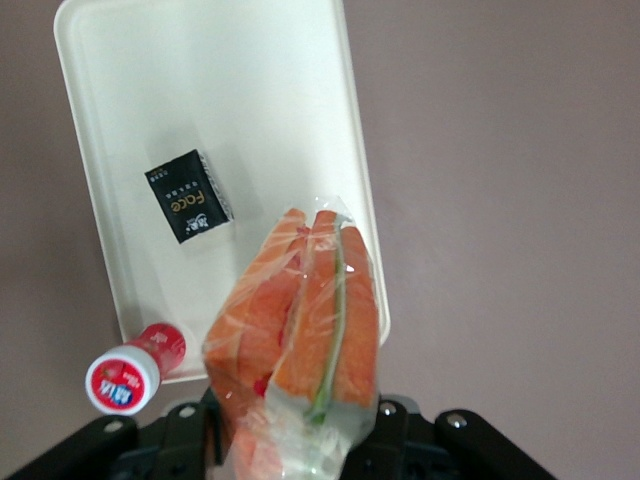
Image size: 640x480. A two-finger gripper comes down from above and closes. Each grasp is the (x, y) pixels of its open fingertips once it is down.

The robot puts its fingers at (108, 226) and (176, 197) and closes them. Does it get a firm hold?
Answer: No

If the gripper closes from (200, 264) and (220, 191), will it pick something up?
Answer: No

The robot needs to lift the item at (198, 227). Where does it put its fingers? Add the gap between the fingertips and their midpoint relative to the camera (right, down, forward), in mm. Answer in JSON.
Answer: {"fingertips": [[160, 213], [228, 180]], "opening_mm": 75, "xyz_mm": [-125, -42, 370]}

